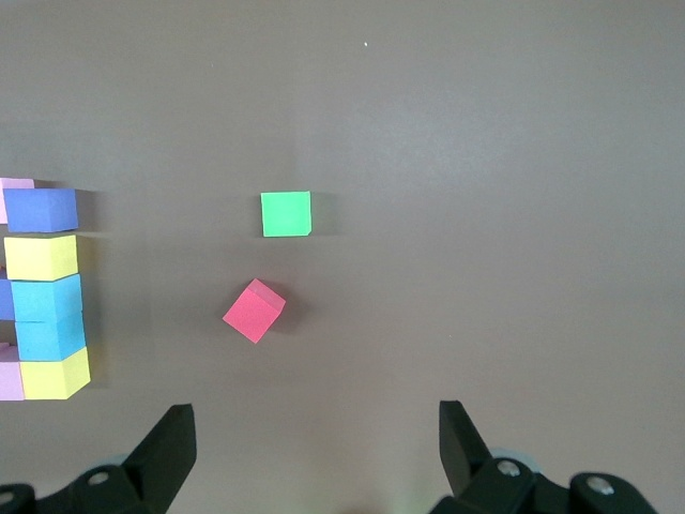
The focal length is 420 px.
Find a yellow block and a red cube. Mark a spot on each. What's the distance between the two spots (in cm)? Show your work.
Yellow block: pixel (48, 380), depth ≈ 60.0 cm
Red cube: pixel (258, 305), depth ≈ 58.4 cm
Offset in the image plane ≈ 33.2 cm
Depth offset = 60.0 - 58.4 = 1.6 cm
Total distance = √(offset in the image plane² + depth offset²) = √(33.2² + 1.6²) = 33.2 cm
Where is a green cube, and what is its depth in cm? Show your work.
Pixel: (286, 209)
Edge pixels: (262, 214), (310, 214)
Size in pixels = 310 - 262 = 48 px
True size ≈ 6.6 cm
Distance from the camera = focal length × true size / size in pixels = 420 × 6.6 / 48 = 57.8 cm
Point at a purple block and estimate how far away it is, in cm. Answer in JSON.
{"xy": [11, 372], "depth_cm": 59.6}
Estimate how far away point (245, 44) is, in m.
0.582
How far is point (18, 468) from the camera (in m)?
0.701
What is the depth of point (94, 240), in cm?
63.1
